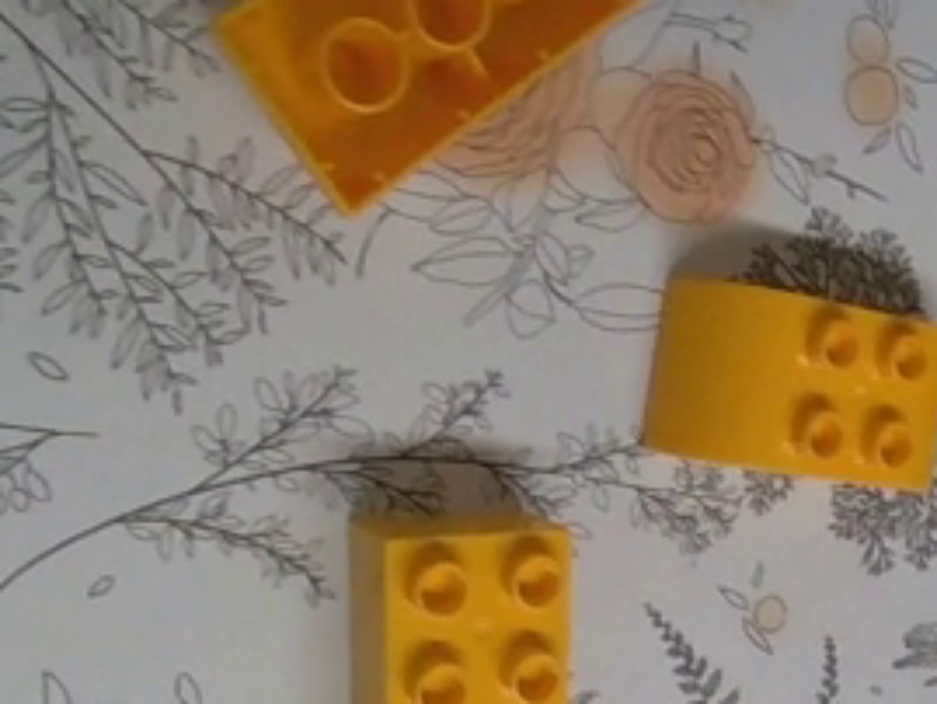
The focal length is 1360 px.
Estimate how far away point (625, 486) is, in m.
0.25
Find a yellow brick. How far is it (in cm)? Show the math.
Location: (792, 385)
Endpoints: (785, 471), (814, 302)
Apparent size = √((814 − 785)² + (471 − 302)²) = 171 px
True size ≈ 3.0 cm
Distance from the camera = focal length × true size / apparent size = 1360 × 3.0 / 171 = 23.9 cm
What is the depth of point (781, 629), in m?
0.27
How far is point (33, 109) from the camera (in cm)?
19.2
